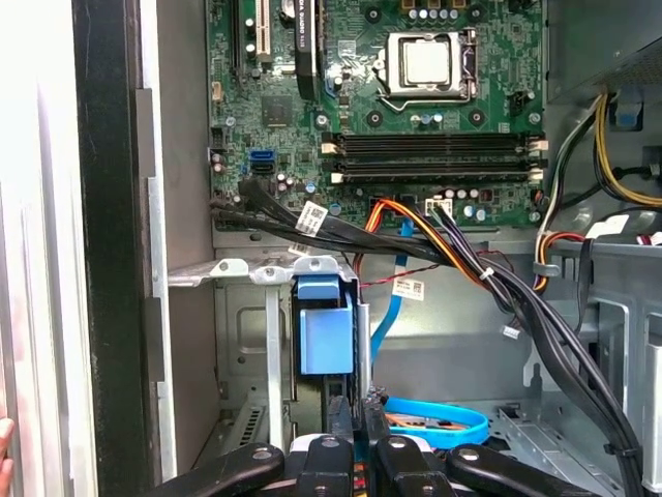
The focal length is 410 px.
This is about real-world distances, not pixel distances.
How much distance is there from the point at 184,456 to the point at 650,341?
0.251 m

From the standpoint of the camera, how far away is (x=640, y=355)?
0.212 m

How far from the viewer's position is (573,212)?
0.315 m

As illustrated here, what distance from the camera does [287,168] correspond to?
0.298 m

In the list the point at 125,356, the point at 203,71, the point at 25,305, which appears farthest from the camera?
the point at 25,305

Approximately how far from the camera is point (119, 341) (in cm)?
14.6

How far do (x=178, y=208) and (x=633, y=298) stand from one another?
0.249m

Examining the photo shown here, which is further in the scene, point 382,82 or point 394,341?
point 394,341

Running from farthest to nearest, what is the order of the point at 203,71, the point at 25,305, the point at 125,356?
the point at 25,305 → the point at 203,71 → the point at 125,356

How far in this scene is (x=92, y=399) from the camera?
148mm

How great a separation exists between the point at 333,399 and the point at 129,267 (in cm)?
9.4

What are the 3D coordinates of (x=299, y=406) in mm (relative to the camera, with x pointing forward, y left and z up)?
(171, 13, -64)

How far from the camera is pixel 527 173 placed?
28.6 centimetres

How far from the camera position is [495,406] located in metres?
0.328

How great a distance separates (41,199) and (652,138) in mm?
475

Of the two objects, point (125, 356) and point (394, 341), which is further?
point (394, 341)

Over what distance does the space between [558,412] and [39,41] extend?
18.74 inches

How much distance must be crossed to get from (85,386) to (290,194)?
0.225m

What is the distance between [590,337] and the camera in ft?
1.034

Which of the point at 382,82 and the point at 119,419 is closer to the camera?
the point at 119,419

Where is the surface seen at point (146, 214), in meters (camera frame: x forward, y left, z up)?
(0.149, 0.067, 0.014)

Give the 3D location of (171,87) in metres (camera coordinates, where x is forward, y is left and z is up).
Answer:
(0.218, 0.085, 0.089)

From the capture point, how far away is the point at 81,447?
327mm
